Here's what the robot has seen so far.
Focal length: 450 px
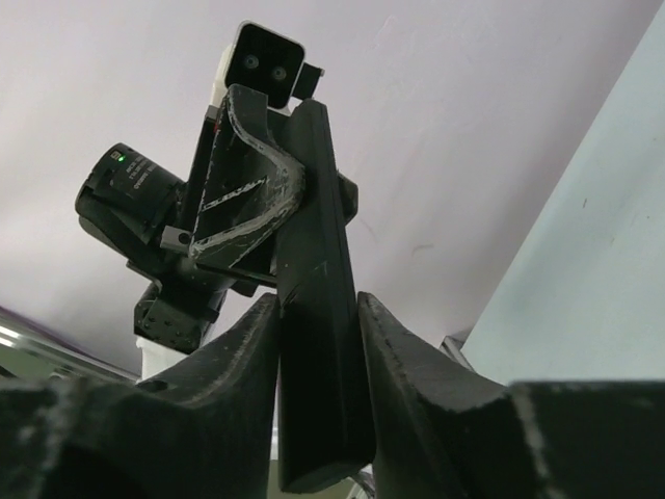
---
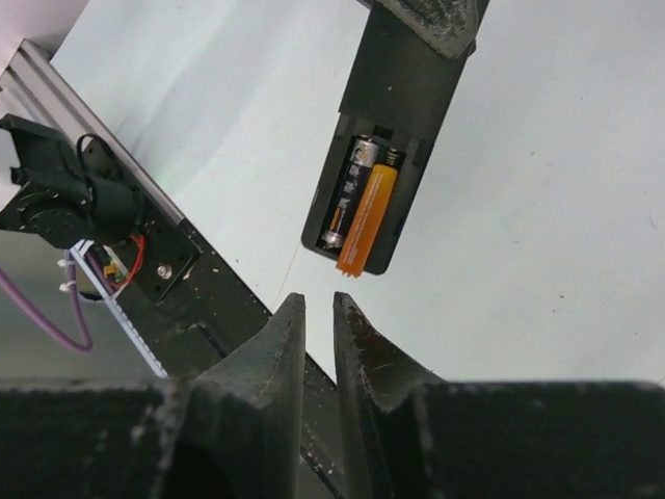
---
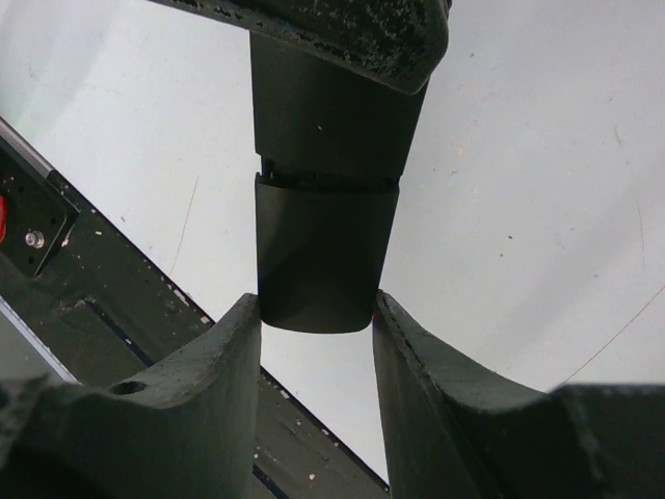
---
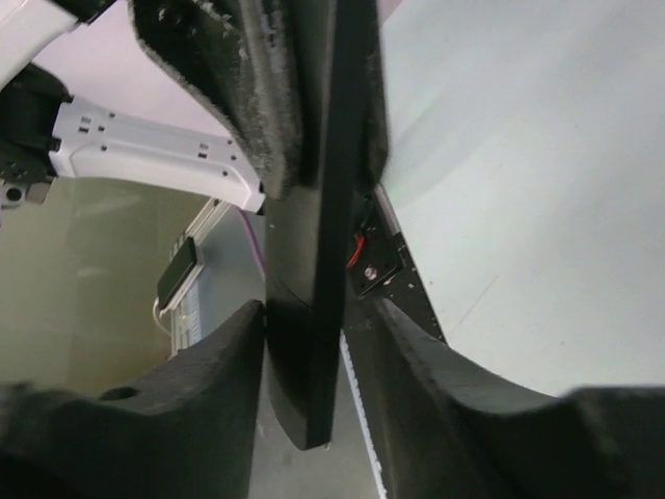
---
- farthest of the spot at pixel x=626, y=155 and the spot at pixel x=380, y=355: The spot at pixel x=626, y=155.
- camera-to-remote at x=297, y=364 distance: 12cm.
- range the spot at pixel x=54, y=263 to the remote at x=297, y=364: 126cm.
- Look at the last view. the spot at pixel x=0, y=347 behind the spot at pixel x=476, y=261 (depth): 67cm.
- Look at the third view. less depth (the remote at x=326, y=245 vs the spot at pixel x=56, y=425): The spot at pixel x=56, y=425.
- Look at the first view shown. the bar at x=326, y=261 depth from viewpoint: 14cm.
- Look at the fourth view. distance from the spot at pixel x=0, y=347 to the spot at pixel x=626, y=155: 134cm.
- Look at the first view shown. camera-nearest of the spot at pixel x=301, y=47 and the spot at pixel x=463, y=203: The spot at pixel x=301, y=47.
